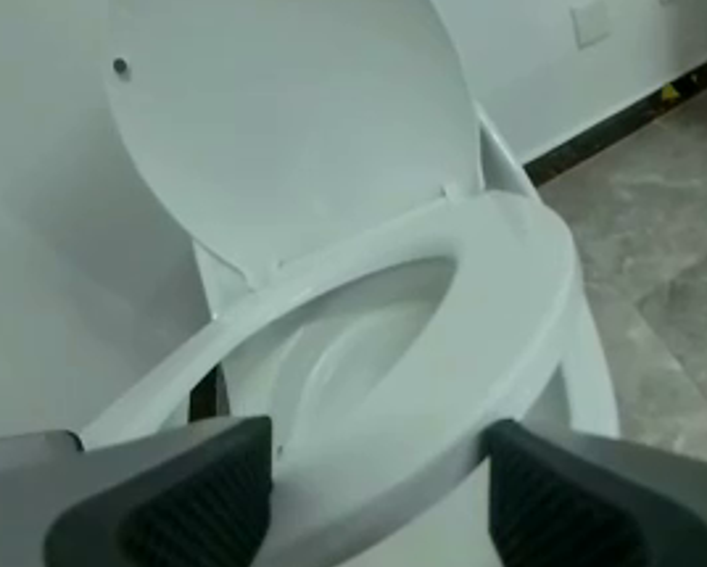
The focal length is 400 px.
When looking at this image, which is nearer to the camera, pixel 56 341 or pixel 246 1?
pixel 246 1

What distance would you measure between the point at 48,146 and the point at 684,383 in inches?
48.38

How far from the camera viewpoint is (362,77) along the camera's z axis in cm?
35.5

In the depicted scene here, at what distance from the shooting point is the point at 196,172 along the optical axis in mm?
426

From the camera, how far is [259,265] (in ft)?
1.643

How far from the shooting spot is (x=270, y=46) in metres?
0.342

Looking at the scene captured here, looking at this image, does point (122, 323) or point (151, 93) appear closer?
point (151, 93)

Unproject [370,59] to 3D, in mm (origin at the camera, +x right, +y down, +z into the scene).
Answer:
(15, -213, 342)

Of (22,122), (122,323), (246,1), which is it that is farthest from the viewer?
(122,323)

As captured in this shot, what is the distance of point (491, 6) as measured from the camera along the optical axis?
598 millimetres

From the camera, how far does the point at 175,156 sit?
413 millimetres

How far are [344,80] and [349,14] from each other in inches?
2.54

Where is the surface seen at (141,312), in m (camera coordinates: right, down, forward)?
(-0.554, 0.086, 0.989)

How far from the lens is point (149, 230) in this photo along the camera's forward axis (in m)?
0.825

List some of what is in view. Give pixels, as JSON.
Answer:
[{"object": "seat", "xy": [534, 280]}]

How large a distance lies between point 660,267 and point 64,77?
1177 millimetres

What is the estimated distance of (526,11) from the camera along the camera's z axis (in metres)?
0.611

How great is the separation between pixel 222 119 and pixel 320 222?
0.161m
